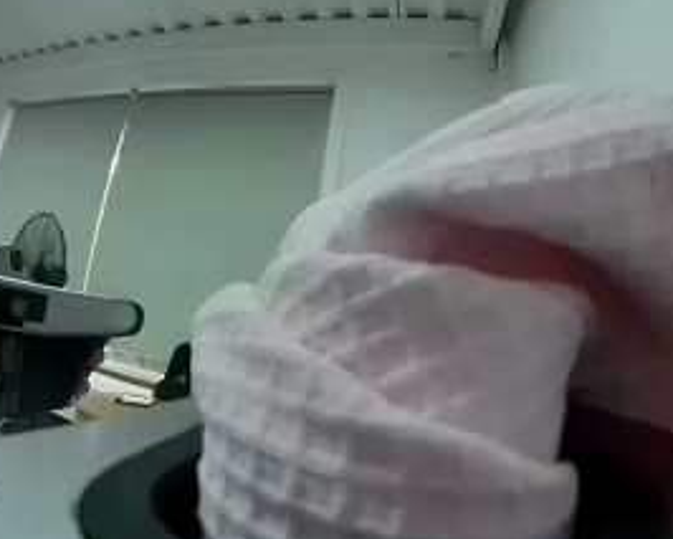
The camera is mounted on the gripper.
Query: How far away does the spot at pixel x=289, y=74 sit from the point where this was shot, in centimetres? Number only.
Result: 230.1
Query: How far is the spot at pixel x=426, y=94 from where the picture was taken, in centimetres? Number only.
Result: 204.6
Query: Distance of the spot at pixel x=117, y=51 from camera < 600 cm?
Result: yes
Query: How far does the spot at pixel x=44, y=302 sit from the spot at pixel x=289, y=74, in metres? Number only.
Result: 2.466
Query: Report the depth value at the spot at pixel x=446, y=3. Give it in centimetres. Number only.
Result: 182.0
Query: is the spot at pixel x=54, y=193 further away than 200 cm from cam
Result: yes
